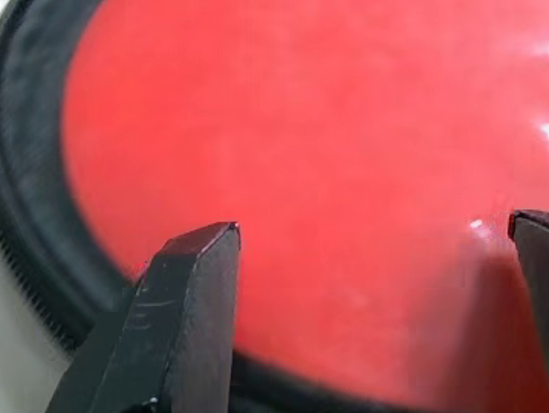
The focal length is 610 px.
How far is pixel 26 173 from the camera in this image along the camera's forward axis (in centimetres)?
12.4

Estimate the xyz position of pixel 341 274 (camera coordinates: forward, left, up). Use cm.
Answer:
(11.1, -1.2, -1.2)

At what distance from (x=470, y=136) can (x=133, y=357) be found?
0.285ft

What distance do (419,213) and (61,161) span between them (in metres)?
0.07

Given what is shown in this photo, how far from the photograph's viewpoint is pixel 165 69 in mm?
139

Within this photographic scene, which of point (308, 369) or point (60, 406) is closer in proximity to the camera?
point (60, 406)

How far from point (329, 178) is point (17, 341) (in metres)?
0.07

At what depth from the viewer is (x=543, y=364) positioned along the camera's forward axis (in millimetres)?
98

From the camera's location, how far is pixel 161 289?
7.7 centimetres

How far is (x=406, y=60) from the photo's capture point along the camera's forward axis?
0.451 ft

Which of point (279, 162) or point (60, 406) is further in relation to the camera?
point (279, 162)

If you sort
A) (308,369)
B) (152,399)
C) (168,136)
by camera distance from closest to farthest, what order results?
(152,399) < (308,369) < (168,136)

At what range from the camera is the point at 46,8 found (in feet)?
0.49

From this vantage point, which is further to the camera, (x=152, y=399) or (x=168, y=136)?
(x=168, y=136)

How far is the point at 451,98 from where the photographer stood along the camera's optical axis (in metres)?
0.13

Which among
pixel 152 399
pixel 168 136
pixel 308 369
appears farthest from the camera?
pixel 168 136

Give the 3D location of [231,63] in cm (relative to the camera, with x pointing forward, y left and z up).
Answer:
(13.9, 1.0, 3.3)

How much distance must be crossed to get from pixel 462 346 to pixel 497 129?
49 mm

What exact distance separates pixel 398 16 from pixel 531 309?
78mm

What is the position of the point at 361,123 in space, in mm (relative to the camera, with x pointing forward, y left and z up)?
(129, -19, 18)

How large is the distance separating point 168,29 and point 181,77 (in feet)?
0.05

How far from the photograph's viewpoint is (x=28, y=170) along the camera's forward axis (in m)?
0.12

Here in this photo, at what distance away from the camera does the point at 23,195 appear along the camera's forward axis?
0.395 feet
